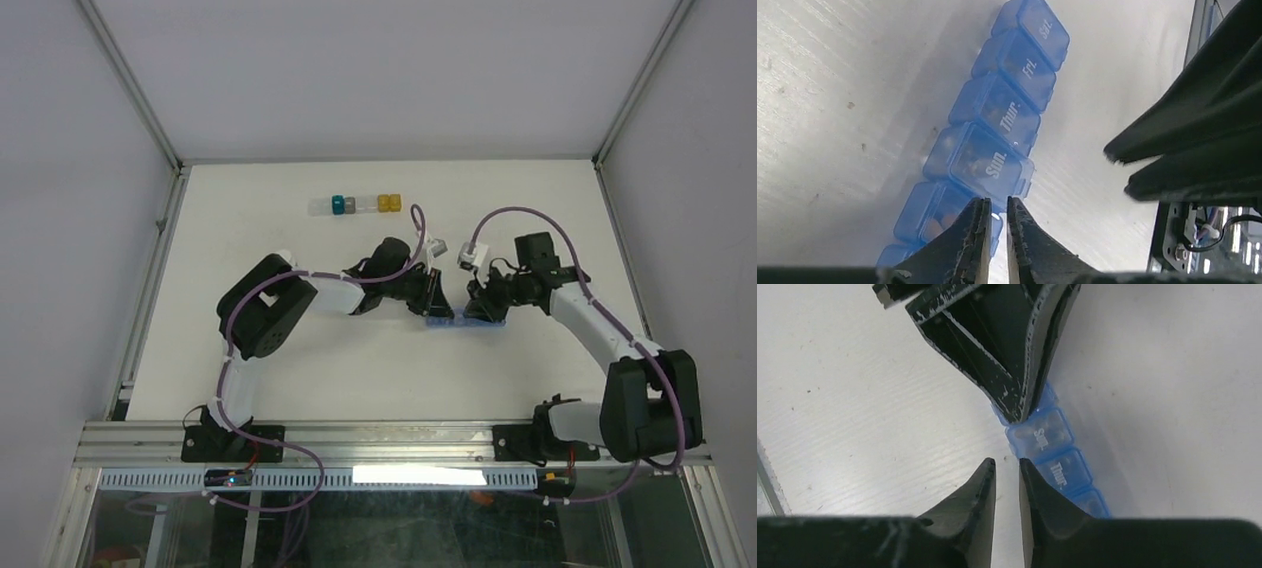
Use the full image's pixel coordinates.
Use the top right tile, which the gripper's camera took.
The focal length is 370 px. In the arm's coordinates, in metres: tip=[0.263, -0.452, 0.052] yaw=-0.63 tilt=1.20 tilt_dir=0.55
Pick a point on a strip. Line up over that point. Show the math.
Strip: at (998, 104)
Where the gripper would land: (949, 206)
Gap right in the picture: about 0.008 m
Gap up in the picture: about 0.045 m
Picture right, in the arm's axes = (cos(yaw), sin(yaw)) = (cos(-0.63), sin(-0.63)) = (0.808, -0.589)
Picture up, in the arm's axes = (-sin(yaw), cos(yaw)) = (0.589, 0.808)
Move = gap right * picture right + gap up * picture up = 0.008 * (0.808, -0.589) + 0.045 * (0.589, 0.808) = (0.033, 0.032) m
Goal = tip + move = (0.263, -0.452) + (0.033, 0.032) = (0.296, -0.420) m
Distance to move = sqrt(0.033^2 + 0.032^2) = 0.046 m
Lined up to begin with (within 0.02 m)? 0.046 >= 0.02, so no
